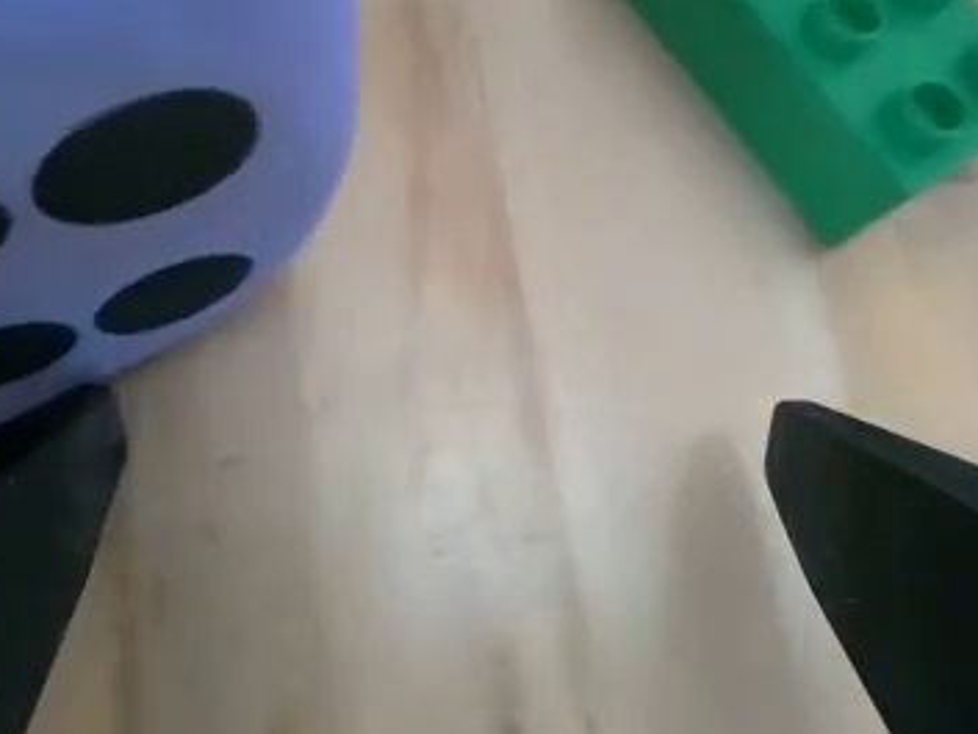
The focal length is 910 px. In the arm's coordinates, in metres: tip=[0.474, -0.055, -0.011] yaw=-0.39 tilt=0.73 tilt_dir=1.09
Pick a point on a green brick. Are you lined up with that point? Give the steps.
Green brick: at (835, 1)
Going straight down, the gripper lands at: (448, 430)
Offset right in the picture ≈ 0.047 m
Offset up in the picture ≈ 0.051 m
Picture right, in the arm's axes = (cos(yaw), sin(yaw)) = (cos(-0.39), sin(-0.39)) = (0.925, -0.380)
Picture up, in the arm's axes = (-sin(yaw), cos(yaw)) = (0.380, 0.925)
Move = offset right × picture right + offset up × picture up = 0.047 × (0.925, -0.380) + 0.051 × (0.380, 0.925) = (0.063, 0.029) m
New position = tip + move = (0.474, -0.055) + (0.063, 0.029) = (0.537, -0.026) m
Length of the move = √(0.063² + 0.029²) = 0.069 m
Lined up (within 0.02 m)? 0.069 ≥ 0.02, so no
